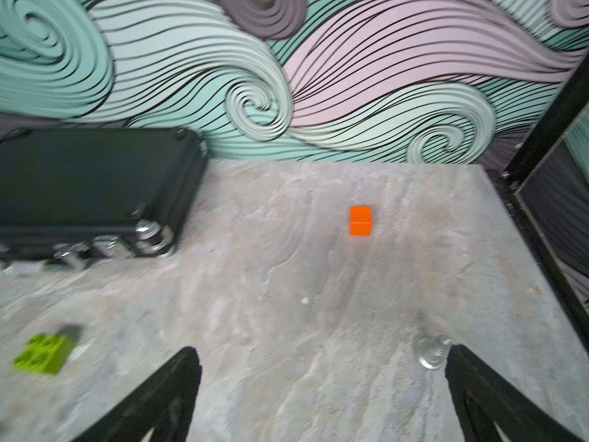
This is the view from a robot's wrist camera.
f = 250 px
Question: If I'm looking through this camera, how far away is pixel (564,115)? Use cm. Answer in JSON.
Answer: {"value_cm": 33.5}

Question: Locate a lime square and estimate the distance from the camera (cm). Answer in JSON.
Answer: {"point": [44, 352], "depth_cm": 27.7}

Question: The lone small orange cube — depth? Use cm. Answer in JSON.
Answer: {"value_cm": 34.0}

